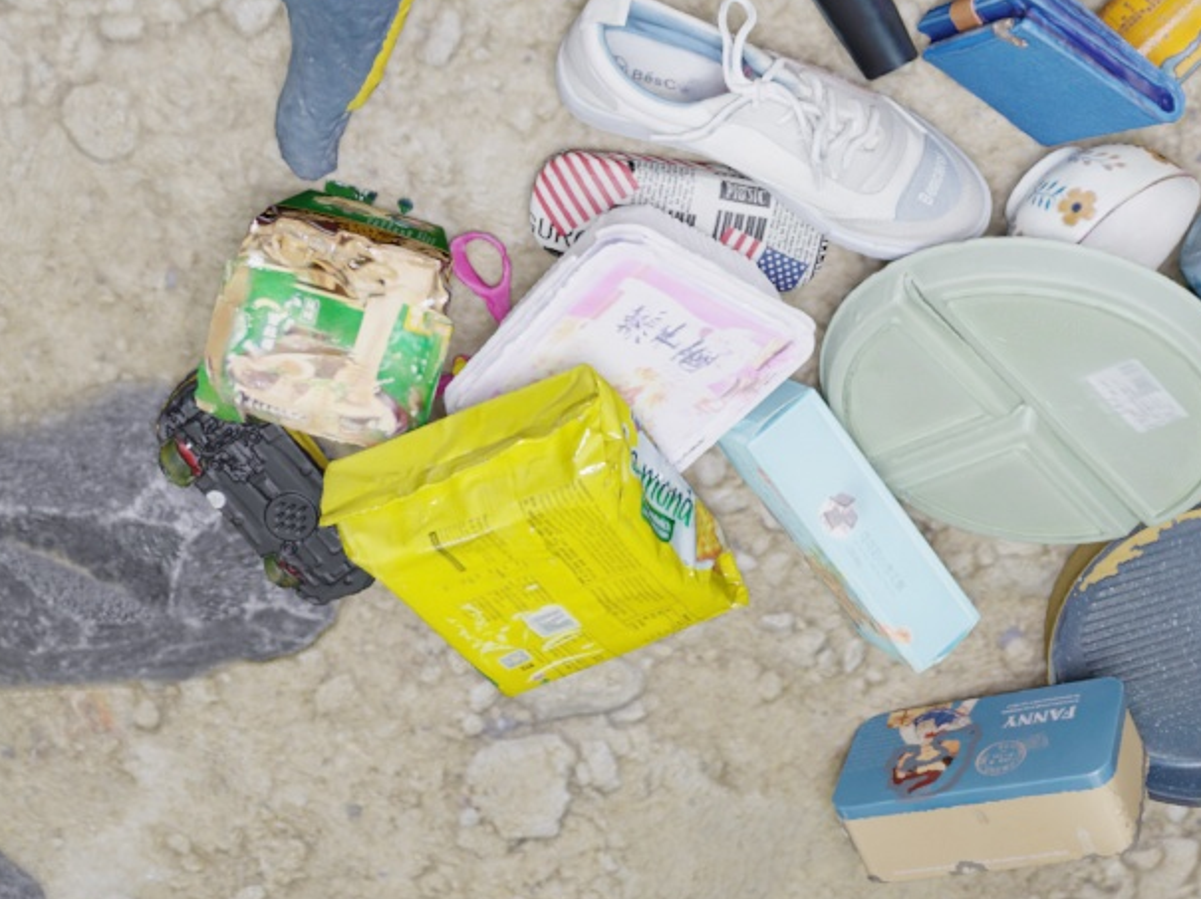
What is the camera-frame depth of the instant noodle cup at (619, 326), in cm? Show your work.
Opposite edges: (645, 206), (458, 410)
Physical size across the line of sight ≈ 14.6 cm
Apparent size = √((645 - 458)² + (410 - 206)²) = 277 px
Focal length ≈ 1820 px
Distance = focal length × physical size / apparent size = 1820 × 14.6 / 277 = 95.9 cm
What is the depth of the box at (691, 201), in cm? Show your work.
Opposite edges: (531, 194), (827, 244)
Physical size across the line of sight ≈ 16.3 cm
Apparent size = √((827 - 531)² + (244 - 194)²) = 300 px
Distance = focal length × physical size / apparent size = 1820 × 16.3 / 300 = 98.9 cm
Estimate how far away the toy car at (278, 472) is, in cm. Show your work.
Opposite edges: (171, 391), (370, 587)
Physical size across the line of sight ≈ 15.6 cm
Apparent size = √((370 - 171)² + (587 - 391)²) = 279 px
Distance = focal length × physical size / apparent size = 1820 × 15.6 / 279 = 101.8 cm
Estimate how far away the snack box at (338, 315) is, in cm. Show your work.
Opposite edges: (365, 193), (307, 436)
Physical size across the line of sight ≈ 13.2 cm
Apparent size = √((365 - 307)² + (436 - 193)²) = 250 px
Distance = focal length × physical size / apparent size = 1820 × 13.2 / 250 = 96.1 cm
